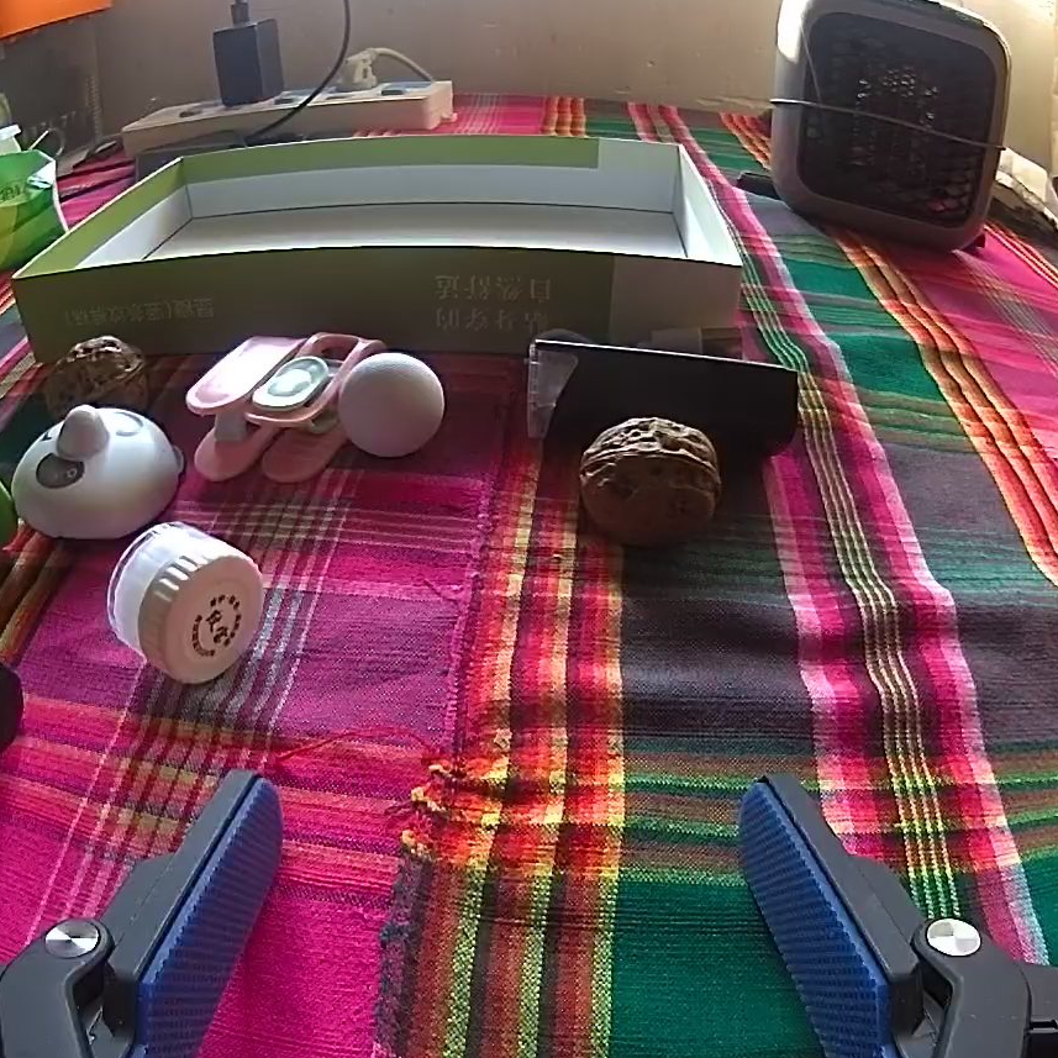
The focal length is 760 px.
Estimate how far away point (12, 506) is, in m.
0.157
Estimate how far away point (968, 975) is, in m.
0.061
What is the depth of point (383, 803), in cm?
12.4
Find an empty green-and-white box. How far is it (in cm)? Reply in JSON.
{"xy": [375, 299], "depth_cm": 21.1}
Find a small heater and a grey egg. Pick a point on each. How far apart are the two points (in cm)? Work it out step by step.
Small heater: at (888, 114), depth ≈ 27.2 cm
Grey egg: at (394, 404), depth ≈ 17.8 cm
Difference across the image ≈ 27.4 cm
Depth difference = 27.2 - 17.8 = 9.4 cm
Distance = √(difference across the image² + depth difference²) = √(27.4² + 9.4²) = 29.0 cm
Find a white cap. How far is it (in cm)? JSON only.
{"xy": [187, 604], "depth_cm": 12.6}
